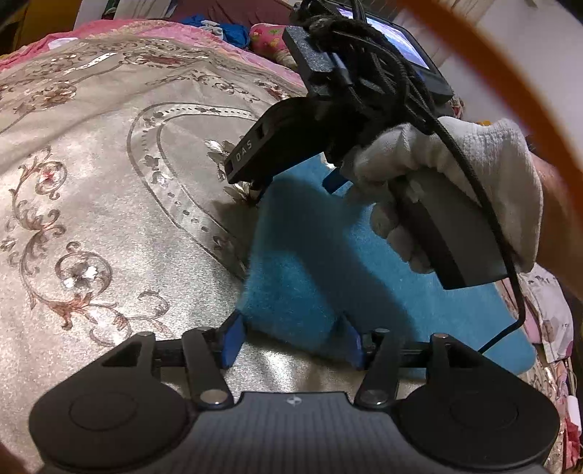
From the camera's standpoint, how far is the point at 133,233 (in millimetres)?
155

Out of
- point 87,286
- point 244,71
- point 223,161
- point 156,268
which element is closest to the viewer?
point 87,286

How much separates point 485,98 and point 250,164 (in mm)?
2231

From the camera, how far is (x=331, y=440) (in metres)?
0.05

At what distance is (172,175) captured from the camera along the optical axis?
0.21m

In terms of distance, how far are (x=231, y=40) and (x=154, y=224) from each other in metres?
1.64

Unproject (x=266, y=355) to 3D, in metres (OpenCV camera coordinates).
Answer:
(-0.015, 0.060, 0.152)

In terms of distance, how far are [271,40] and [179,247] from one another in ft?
5.25

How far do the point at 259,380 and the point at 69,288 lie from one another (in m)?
0.12

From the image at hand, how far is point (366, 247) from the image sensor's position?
23.8cm

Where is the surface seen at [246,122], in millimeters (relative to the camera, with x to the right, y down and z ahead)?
(-66, -188, 357)

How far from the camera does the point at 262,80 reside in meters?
0.55

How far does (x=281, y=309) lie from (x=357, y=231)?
125 millimetres

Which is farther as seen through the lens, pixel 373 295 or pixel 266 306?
pixel 373 295

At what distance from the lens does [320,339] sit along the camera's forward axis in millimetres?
155

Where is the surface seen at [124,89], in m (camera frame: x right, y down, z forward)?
(-0.231, -0.225, 0.270)

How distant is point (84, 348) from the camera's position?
99 millimetres

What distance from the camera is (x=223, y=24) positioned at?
1.25 metres

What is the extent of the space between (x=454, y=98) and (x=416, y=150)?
6.482 feet

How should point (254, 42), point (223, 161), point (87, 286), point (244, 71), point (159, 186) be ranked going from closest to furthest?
point (87, 286), point (159, 186), point (223, 161), point (244, 71), point (254, 42)

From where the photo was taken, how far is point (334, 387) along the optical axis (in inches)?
6.00

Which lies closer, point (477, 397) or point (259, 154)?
point (477, 397)

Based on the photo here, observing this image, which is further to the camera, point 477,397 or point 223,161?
point 223,161
